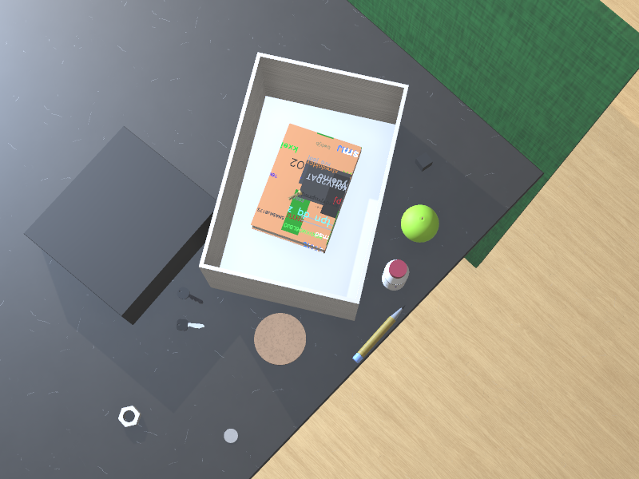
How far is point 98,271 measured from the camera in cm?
149.6

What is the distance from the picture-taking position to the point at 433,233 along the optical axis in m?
1.568

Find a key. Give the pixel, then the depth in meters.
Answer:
(186, 325), 1.568 meters

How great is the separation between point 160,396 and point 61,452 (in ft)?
0.620

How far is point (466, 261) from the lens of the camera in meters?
2.507

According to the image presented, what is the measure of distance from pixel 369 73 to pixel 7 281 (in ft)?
2.486

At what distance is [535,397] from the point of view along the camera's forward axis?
2416 mm

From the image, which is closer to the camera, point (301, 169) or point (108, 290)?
point (108, 290)

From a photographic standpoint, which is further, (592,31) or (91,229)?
(91,229)

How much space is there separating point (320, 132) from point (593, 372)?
1.207m

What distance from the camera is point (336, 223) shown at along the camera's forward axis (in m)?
1.615

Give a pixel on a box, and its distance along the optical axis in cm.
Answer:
(125, 224), 151.6 cm

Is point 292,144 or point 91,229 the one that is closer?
point 91,229

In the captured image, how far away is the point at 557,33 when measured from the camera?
1.327 metres

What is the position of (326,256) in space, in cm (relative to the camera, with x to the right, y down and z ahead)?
(1.2, 3.1, 160.0)

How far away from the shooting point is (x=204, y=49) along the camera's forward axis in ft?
5.578

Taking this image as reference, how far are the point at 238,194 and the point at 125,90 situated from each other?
0.298 metres

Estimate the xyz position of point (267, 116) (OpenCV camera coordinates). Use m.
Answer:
(-0.095, -0.227, 1.664)

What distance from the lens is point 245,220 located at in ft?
5.301
